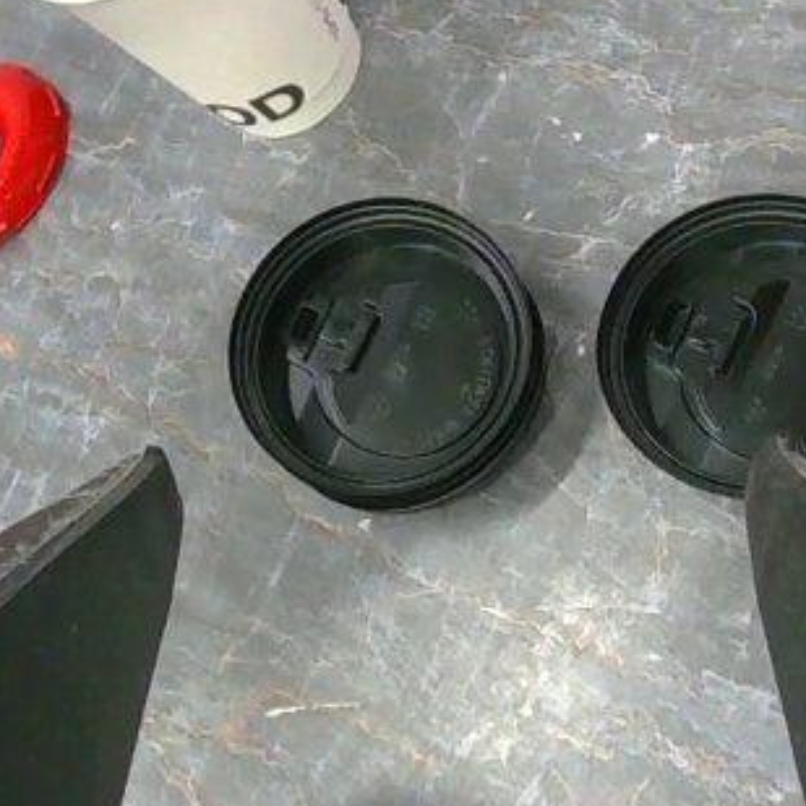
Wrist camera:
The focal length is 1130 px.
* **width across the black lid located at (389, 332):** 10.1 centimeters
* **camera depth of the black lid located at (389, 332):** 35.0 centimeters
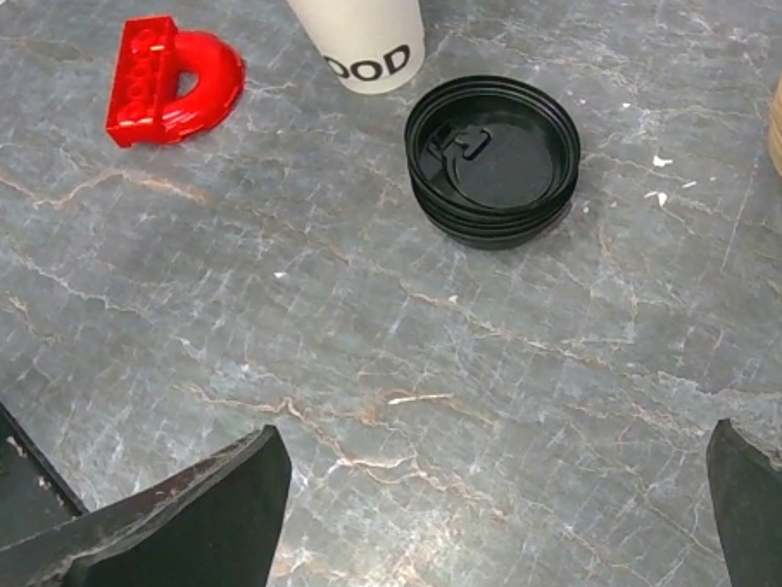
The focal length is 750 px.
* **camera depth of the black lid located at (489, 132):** 40.7 centimeters
